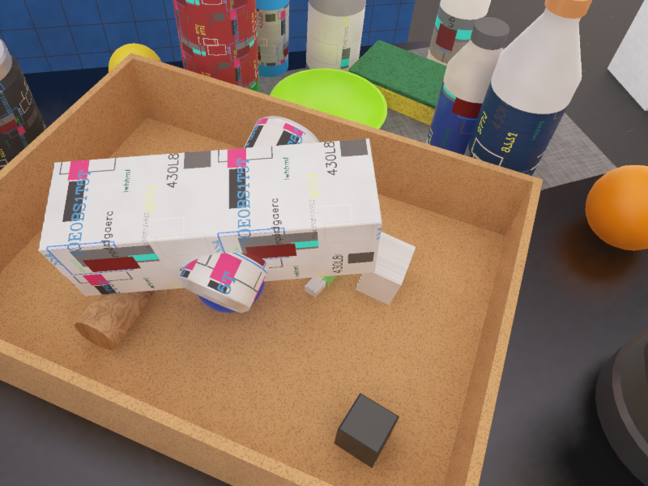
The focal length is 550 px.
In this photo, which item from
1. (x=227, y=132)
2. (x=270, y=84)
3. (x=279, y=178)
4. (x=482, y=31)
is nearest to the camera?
(x=279, y=178)

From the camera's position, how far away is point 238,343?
1.414 feet

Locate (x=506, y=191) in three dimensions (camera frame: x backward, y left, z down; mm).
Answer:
(-476, -158, -44)

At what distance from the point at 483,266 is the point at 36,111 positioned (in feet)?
1.458

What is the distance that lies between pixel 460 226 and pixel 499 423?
0.610 feet

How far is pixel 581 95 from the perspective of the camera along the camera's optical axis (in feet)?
6.744

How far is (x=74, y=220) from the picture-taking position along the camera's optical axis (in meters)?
0.343

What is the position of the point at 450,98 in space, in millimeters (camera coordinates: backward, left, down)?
(-509, -117, -134)

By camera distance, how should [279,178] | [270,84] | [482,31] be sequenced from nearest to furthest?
[279,178] < [482,31] < [270,84]

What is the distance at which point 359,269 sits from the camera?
1.298 ft

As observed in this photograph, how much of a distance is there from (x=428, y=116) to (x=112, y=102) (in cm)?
32.3

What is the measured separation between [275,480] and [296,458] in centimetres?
6.7

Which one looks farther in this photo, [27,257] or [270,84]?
[270,84]

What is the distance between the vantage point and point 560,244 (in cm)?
51.8

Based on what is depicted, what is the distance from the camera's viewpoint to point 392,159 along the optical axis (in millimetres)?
499

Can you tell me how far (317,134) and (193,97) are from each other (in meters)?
0.130

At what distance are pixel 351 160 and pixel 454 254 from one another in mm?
181

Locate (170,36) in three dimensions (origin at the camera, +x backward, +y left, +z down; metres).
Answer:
(-0.959, 0.267, -0.359)

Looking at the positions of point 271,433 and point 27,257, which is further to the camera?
point 27,257

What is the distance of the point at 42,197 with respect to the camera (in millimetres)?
475

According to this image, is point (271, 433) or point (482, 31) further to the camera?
point (482, 31)

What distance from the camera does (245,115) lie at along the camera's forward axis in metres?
0.527

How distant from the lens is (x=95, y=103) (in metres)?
0.499
